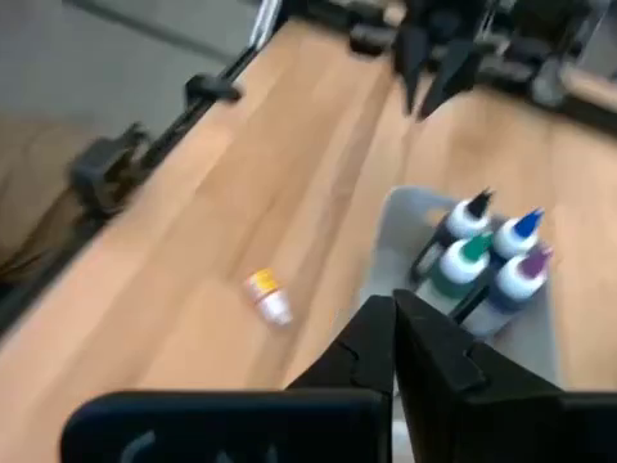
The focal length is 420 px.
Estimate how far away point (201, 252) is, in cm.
35.3
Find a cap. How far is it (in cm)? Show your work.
Position in the image: (525, 226)
Opposite edges: (518, 234), (542, 210)
Span in pixels = √((542 - 518)² + (234 - 210)²) = 34 px
Physical span ≈ 2.4 cm
Depth = focal length × physical span / span in pixels = 420 × 2.4 / 34 = 29.6 cm
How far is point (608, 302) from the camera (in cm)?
43.1
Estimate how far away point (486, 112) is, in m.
0.60
